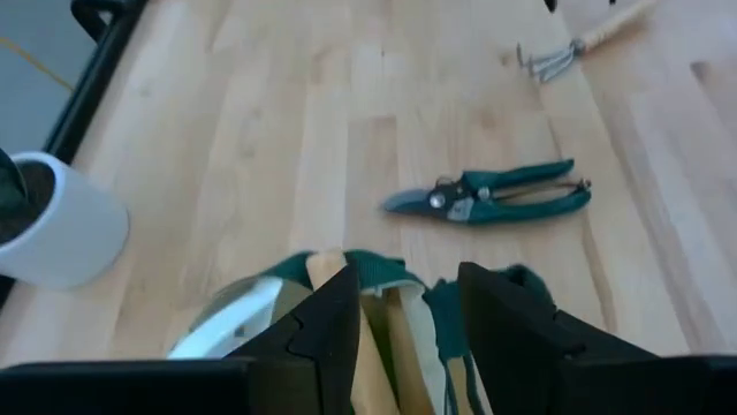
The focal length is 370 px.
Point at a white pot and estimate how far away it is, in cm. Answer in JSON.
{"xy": [67, 247], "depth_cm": 28.8}
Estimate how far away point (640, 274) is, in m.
0.266
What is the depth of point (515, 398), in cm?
7.3
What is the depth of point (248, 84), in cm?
41.4
